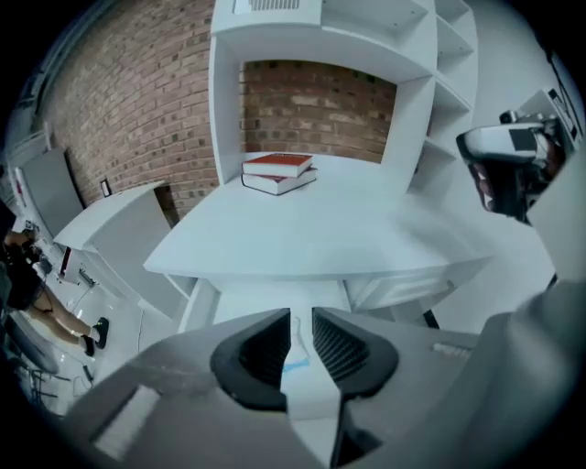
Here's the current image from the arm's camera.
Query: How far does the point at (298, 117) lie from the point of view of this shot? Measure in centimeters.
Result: 48.8 cm.
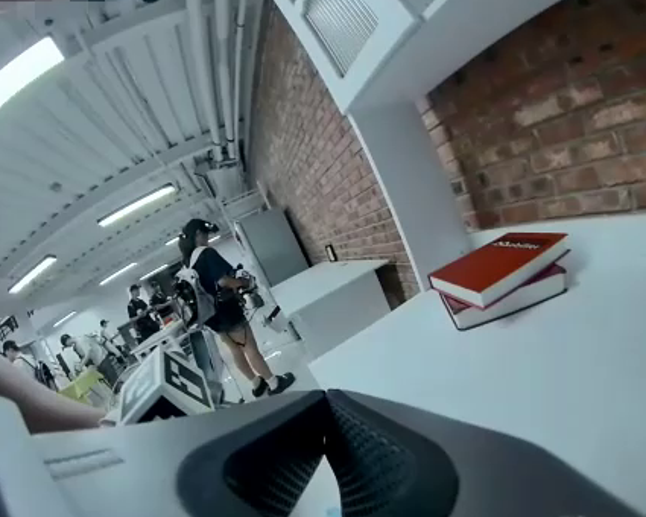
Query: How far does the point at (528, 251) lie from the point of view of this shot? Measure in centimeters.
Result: 32.5 cm.
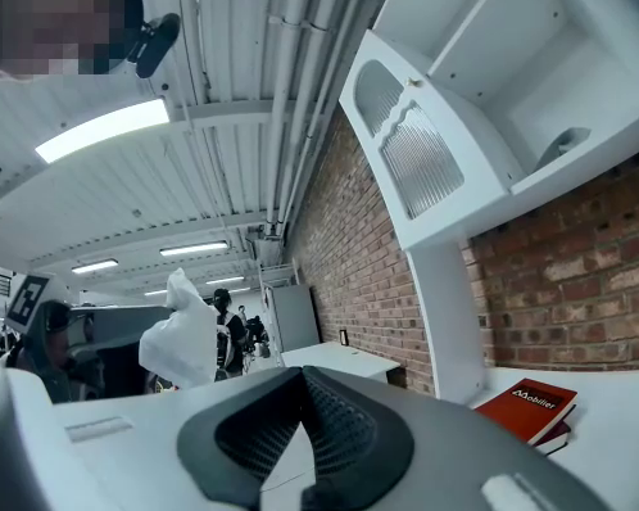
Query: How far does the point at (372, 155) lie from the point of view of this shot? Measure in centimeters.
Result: 53.0 cm.
